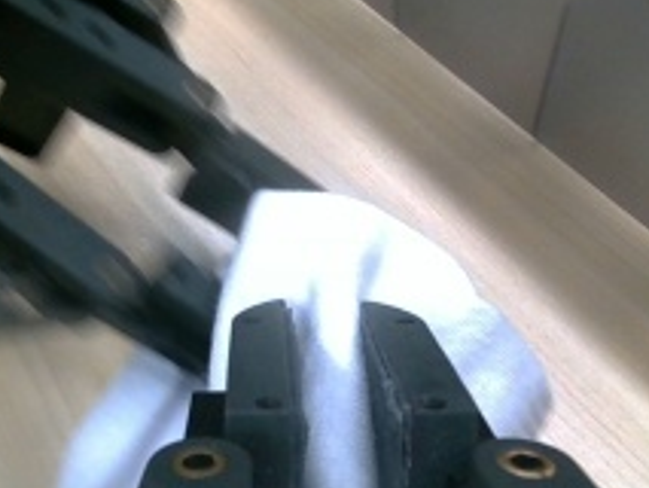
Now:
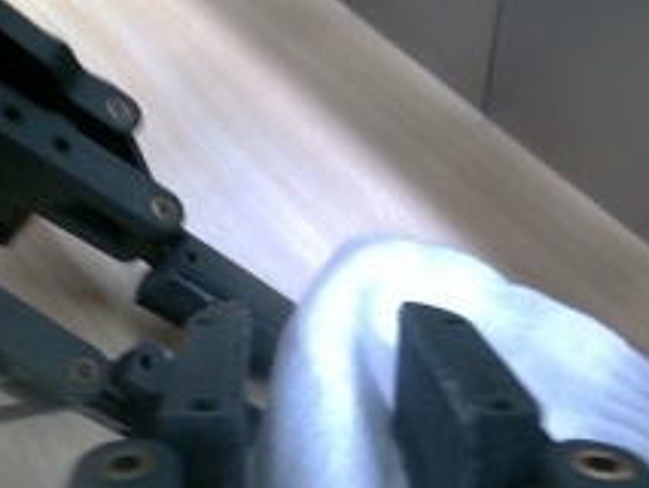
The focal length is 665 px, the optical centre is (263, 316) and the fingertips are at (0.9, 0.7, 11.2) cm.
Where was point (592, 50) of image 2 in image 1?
out of view
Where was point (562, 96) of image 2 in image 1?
[619, 122]
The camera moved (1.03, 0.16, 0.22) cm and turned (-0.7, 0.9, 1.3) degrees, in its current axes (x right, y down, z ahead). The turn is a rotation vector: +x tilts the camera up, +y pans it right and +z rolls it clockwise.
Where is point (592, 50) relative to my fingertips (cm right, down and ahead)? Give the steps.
In image 1: out of view, so can't triangulate
Depth by eye ≈ 13.2 cm
Right of the camera = (x - centre x) * depth / focal length = (592 - 263) * 13.2 / 665 = 6.5 cm
Down from the camera = (y - centre y) * depth / focal length = (50 - 316) * 13.2 / 665 = -5.3 cm
Offset = (right, down, depth) - fingertips = (6.5, -5.3, 13.2) - (0.9, 0.7, 11.2) = (5.6, -6.0, 2.0) cm
Would closing now pinch that exact spot? no
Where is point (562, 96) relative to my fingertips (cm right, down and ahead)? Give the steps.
In image 1: (619, 122)
Lens distortion: small
Corrected for the turn = (619, 122) rotated by (0.7, -0.9, -1.3) degrees = (602, 107)
Parallax in x = 602 - 562 = 40 px
Pixels from centre = 602 - 263 = 339 px
Depth = (focal length * move right - pixels from centre * move ahead) / parallax = (665 * 1.03 - 339 * 0.22) / 40 = (684.95 - 74.58) / 40 = 610.37 / 40 = 15.3 cm
Right of the camera = (x - centre x) * depth / focal length = (562 - 263) * 15.3 / 665 = 6.9 cm
Down from the camera = (y - centre y) * depth / focal length = (96 - 316) * 15.3 / 665 = -5.1 cm
Offset = (right, down, depth) - fingertips = (6.9, -5.1, 15.3) - (0.9, 0.7, 11.2) = (6.0, -5.8, 4.1) cm
Would closing now pinch that exact spot? no
